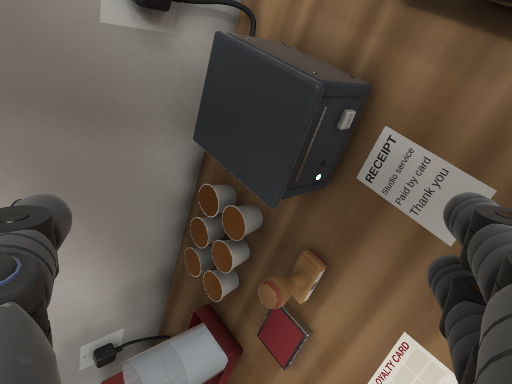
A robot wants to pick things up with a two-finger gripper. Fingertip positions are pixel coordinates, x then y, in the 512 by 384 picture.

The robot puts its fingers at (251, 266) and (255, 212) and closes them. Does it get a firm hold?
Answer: No

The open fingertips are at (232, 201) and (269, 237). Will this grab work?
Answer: No

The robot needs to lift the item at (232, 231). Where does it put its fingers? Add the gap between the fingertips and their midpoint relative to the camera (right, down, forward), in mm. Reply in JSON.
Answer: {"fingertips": [[242, 194], [257, 243]], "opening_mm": 67, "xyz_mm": [-8, 35, 450]}

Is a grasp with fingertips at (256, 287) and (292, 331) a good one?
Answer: No

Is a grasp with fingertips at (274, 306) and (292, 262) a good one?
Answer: Yes

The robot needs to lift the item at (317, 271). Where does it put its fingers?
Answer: [[268, 272], [300, 306]]

